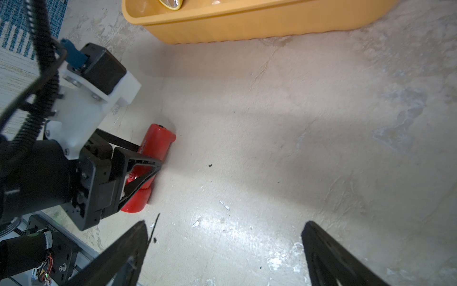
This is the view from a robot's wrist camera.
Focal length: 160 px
[request] How far would the fingers have to move in a straight line to touch the yellow tray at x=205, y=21?
[reply] approx. 21.9 cm
